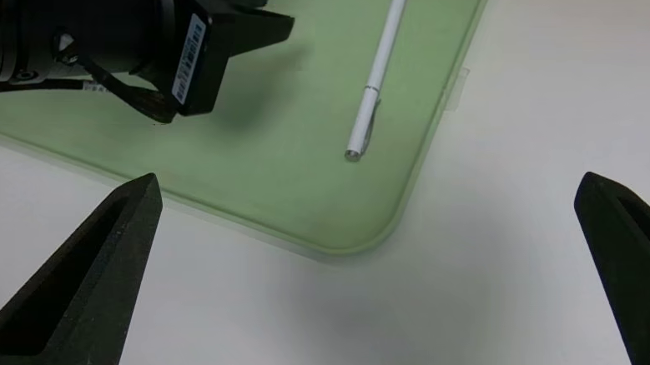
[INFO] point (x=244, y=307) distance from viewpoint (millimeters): 307
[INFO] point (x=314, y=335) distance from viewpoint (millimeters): 289
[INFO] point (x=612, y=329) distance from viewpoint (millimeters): 252
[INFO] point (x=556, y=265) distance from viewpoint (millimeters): 271
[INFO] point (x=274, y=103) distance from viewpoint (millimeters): 359
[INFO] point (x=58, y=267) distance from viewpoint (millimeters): 87
